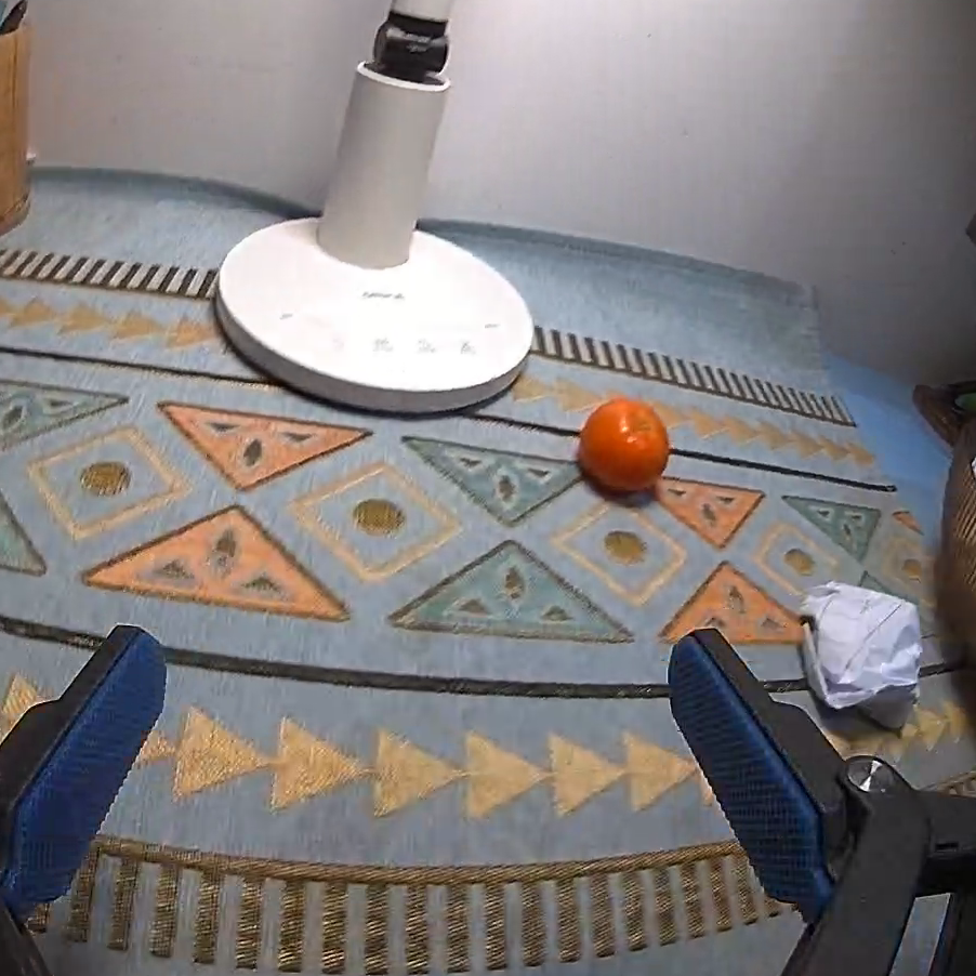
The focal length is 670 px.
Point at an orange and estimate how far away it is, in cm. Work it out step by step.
Position in the image: (624, 446)
Edges: (623, 398), (623, 491)
Size in the image = 491 - 398 = 93 px
Physical size ≈ 3.9 cm
Depth = focal length × physical size / size in the image = 670 × 3.9 / 93 = 28.1 cm
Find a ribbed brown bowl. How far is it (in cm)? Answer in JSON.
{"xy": [967, 535], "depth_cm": 22.5}
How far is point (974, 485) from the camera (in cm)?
22.7
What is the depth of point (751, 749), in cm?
7.7
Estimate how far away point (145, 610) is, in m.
0.19
